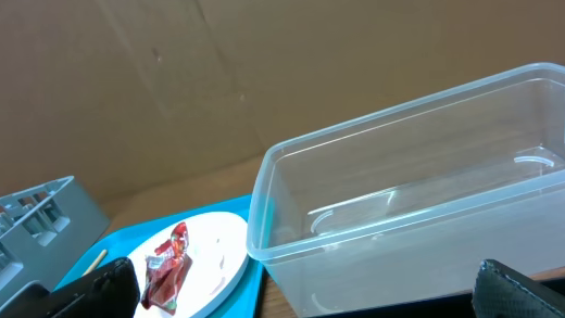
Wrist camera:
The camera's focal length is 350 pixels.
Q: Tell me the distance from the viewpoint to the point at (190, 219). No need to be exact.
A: ~0.49 m
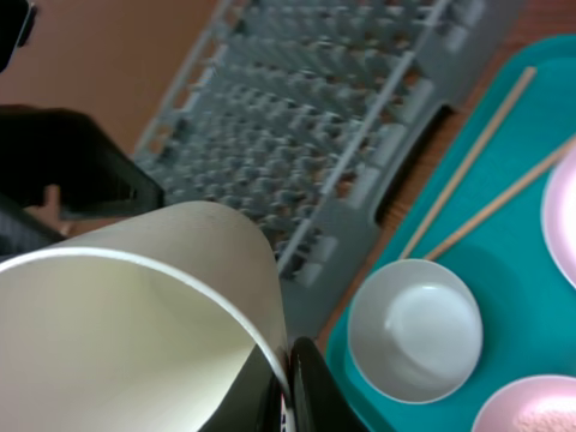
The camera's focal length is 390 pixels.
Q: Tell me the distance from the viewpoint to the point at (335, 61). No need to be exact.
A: ~0.54 m
